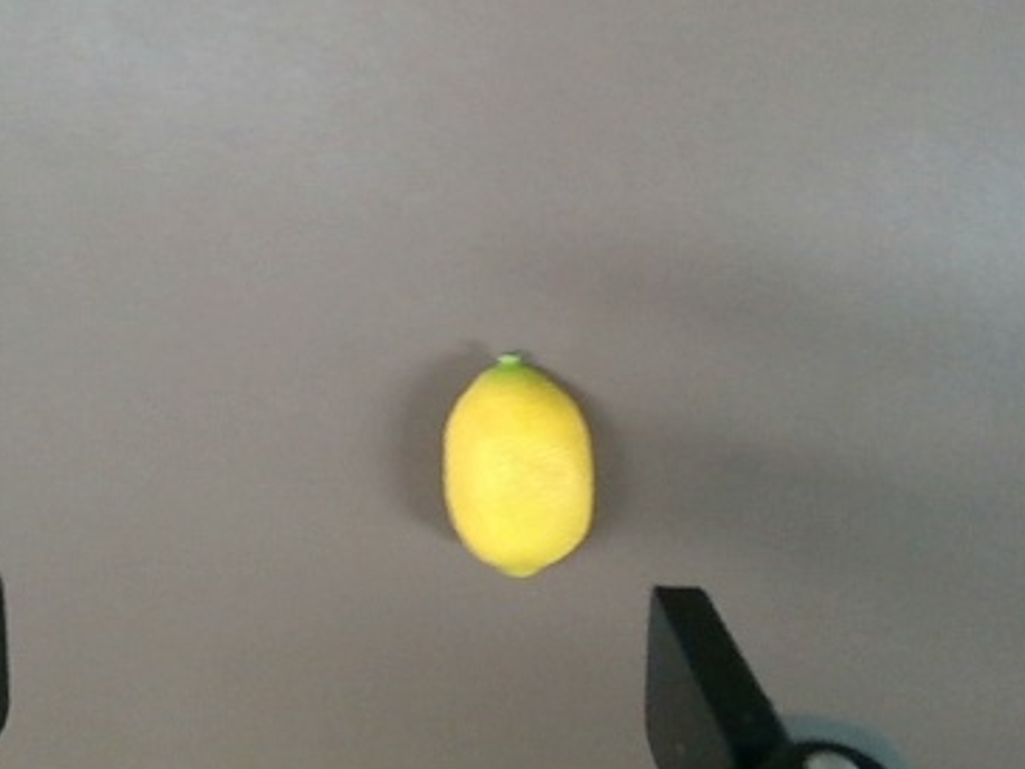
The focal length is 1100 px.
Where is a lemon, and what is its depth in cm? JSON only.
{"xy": [516, 432], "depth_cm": 44.7}
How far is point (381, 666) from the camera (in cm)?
51.3
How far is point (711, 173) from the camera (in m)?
0.491
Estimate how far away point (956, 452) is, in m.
0.493
